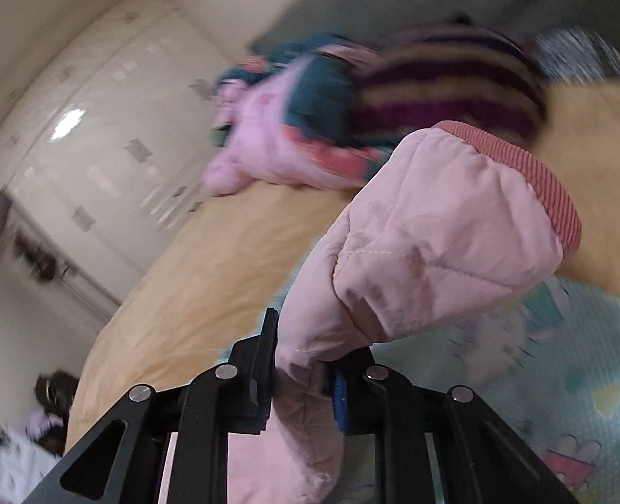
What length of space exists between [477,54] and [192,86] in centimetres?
244.3

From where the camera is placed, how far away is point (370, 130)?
43.5 centimetres

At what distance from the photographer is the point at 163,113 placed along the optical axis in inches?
78.45

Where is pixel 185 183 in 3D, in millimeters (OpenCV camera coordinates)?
(-1092, -601, 2260)

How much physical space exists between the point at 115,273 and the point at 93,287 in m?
0.503

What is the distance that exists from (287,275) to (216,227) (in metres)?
0.671

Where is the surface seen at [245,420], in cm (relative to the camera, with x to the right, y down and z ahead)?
(-1.7, 4.5, 6.5)

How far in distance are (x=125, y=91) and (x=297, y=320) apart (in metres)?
2.697

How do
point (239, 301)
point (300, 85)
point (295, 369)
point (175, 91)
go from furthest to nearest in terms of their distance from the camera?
point (175, 91) → point (239, 301) → point (300, 85) → point (295, 369)

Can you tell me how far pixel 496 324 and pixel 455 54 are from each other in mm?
394

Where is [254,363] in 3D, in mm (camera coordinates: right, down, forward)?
(-17, 35, 83)

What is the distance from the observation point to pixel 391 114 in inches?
15.98

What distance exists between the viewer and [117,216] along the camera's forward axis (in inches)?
80.47

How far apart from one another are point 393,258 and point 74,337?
3.696 metres

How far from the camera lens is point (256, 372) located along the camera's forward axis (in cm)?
7.9

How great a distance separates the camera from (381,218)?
0.086m

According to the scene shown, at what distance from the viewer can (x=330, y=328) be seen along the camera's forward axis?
83mm

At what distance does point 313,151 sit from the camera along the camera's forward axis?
38.8cm

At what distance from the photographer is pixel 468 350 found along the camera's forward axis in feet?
0.676

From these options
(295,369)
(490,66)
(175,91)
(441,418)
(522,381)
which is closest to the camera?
(441,418)

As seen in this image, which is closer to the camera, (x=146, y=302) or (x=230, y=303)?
(x=230, y=303)

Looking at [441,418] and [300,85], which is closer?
[441,418]
